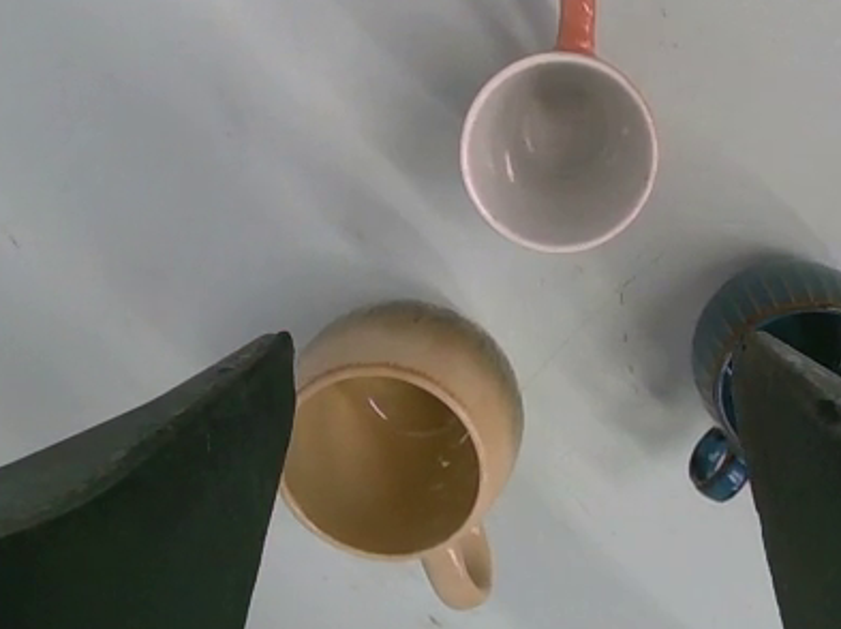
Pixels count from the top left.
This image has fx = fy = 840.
Q: Measuring how far the orange mug at x=559, y=146 is from the tan mug at x=399, y=446, with the tape's end hooked on the tan mug at x=399, y=446, which way does the tape run across the photo: left or right?
1: right 2: left
A: 1: right
Q: Where would the orange mug at x=559, y=146 land, bottom or top, once the image is given a quarter-turn clockwise?
1: bottom 2: top
A: 1: bottom
Q: From the camera's view, is it false that the tan mug at x=399, y=446 is to the right of the gripper?
1: yes 2: no
A: 1: yes
